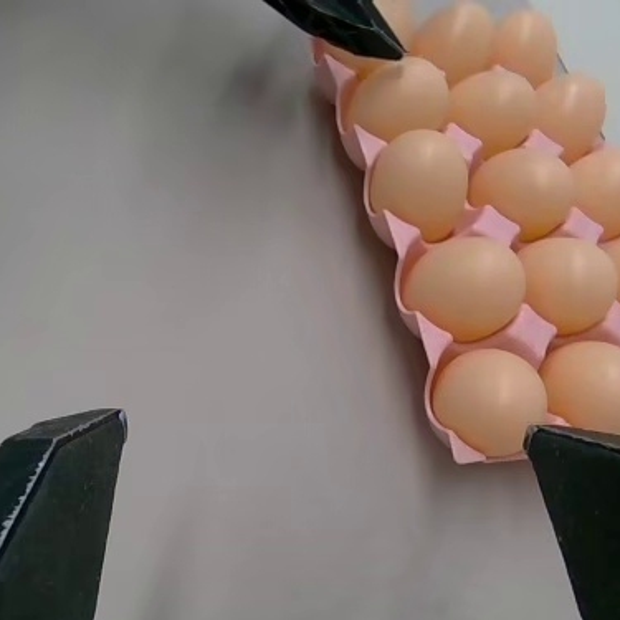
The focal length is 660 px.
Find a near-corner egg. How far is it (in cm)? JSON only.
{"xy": [465, 285], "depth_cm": 23.5}
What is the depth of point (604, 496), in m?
0.082
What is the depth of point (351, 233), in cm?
29.1
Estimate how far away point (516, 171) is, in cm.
26.8
